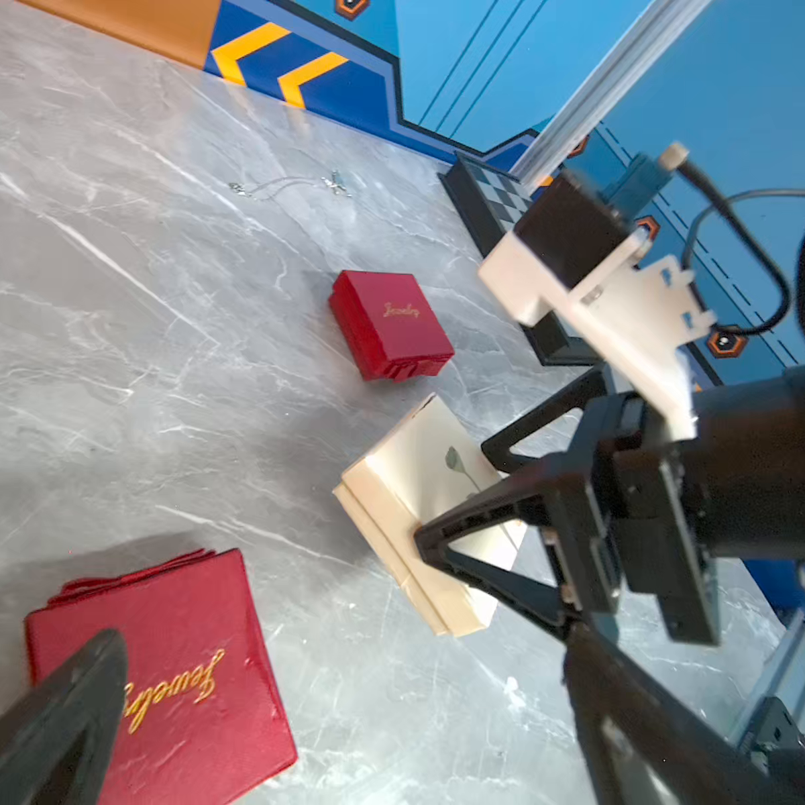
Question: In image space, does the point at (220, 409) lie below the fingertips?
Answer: No.

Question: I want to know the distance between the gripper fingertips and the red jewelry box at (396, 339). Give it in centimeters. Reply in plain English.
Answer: About 28.3 centimeters straight-line.

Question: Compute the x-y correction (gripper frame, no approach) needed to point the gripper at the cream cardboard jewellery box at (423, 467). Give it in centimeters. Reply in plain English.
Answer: It's 3.7 centimeters right and 4.5 centimeters down in the gripper's frame.

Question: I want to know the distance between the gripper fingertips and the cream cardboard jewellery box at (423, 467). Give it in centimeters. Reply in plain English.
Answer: About 13.7 centimeters straight-line.

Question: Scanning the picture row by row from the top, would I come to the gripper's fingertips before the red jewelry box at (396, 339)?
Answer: No.

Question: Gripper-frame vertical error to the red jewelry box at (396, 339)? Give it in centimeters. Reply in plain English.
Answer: The up/down offset of the red jewelry box at (396, 339) from the tool axis, in the gripper's own frame, is 3.8 centimeters down.

